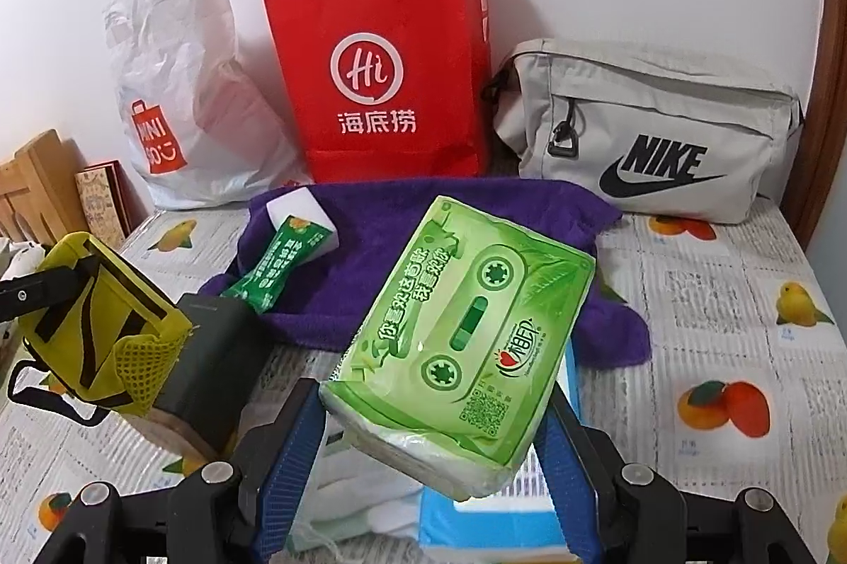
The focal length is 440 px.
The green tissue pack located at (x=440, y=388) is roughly two inches across.
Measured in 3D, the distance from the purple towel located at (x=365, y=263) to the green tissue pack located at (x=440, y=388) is thirteen inches.
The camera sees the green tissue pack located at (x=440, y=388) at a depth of four inches.
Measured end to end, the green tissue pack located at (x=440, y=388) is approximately three inches.
